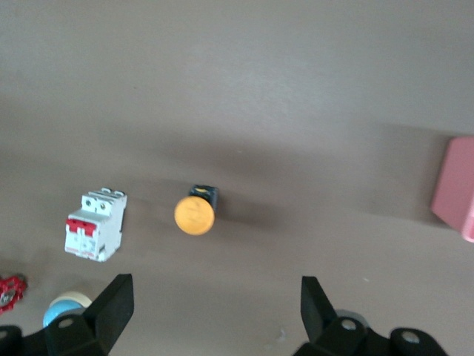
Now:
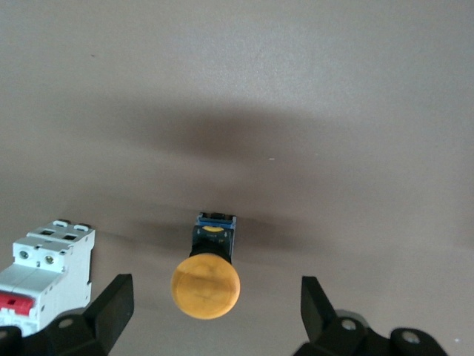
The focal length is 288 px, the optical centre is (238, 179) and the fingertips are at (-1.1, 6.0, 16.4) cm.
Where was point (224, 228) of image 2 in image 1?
[207, 190]
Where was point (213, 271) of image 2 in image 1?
[199, 205]
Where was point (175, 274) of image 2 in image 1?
[177, 205]
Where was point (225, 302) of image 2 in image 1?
[205, 224]
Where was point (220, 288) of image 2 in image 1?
[202, 216]
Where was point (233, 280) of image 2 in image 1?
[210, 211]
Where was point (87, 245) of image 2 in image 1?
[122, 204]
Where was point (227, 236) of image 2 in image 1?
[210, 195]
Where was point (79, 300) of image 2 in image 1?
[115, 240]
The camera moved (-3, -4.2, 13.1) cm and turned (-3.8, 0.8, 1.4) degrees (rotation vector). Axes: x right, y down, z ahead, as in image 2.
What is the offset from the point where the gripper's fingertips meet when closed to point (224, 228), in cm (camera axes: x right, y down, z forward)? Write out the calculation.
Same point in image 1: (207, 190)
Lens distortion: small
With the camera's turn undone = (207, 190) rotated by (3.8, -0.8, -1.4) degrees = (203, 172)
Disparity in y = 172 - 228 = -56 px
Pixels from centre = 172 - 179 = -7 px
Depth = (focal length * move down - pixels from centre * move ahead) / disparity = (288 * (-4.2) - (-7) * 13.1) / (-56) = (-1209.6 - (-91.7)) / (-56) = -1117.9 / (-56) = 20.0 cm
Right of the camera = (x - centre x) * depth / focal length = (224 - 238) * 20.0 / 288 = -1.0 cm
Down from the camera = (y - centre y) * depth / focal length = (228 - 179) * 20.0 / 288 = 3.4 cm
From the fingertips = (right, down, depth) - fingertips = (-1.0, 3.4, 20.0) - (-1.1, 6.0, 16.4) = (0.1, -2.6, 3.6) cm
Between the fingers? no
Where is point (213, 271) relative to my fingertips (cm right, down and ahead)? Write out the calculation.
Same point in image 1: (199, 205)
Lens distortion: small
With the camera's turn undone = (199, 205) rotated by (3.8, -0.8, -1.4) degrees = (195, 187)
Disparity in y = 187 - 271 = -84 px
Pixels from centre = 187 - 179 = 8 px
Depth = (focal length * move down - pixels from centre * move ahead) / disparity = (288 * (-4.2) - 8 * 13.1) / (-84) = (-1209.6 - 104.8) / (-84) = -1314.4 / (-84) = 15.6 cm
Right of the camera = (x - centre x) * depth / focal length = (213 - 238) * 15.6 / 288 = -1.4 cm
Down from the camera = (y - centre y) * depth / focal length = (271 - 179) * 15.6 / 288 = 5.0 cm
From the fingertips = (right, down, depth) - fingertips = (-1.4, 5.0, 15.6) - (-1.1, 6.0, 16.4) = (-0.3, -1.0, -0.8) cm
Between the fingers? yes
